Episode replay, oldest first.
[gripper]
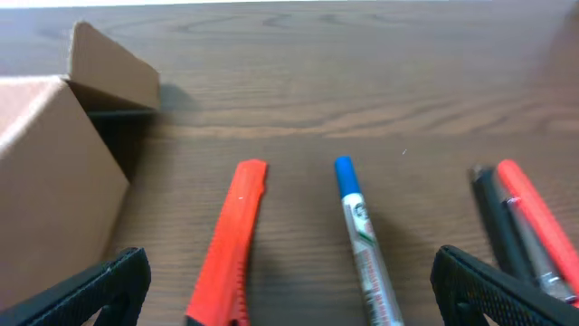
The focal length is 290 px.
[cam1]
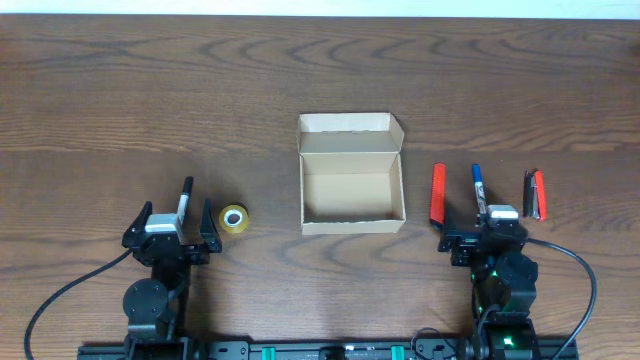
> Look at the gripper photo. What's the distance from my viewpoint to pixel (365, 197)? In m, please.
Looks like 0.232 m.
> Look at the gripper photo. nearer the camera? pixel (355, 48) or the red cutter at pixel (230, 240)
It's the red cutter at pixel (230, 240).
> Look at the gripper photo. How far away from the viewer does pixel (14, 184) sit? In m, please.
Around 0.135 m.
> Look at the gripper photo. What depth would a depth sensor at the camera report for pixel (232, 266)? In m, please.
0.181 m from the camera.
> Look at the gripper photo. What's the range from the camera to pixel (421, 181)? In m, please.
Estimated at 0.243 m.
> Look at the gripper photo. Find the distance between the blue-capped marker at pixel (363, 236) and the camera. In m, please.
Looks like 0.193 m.
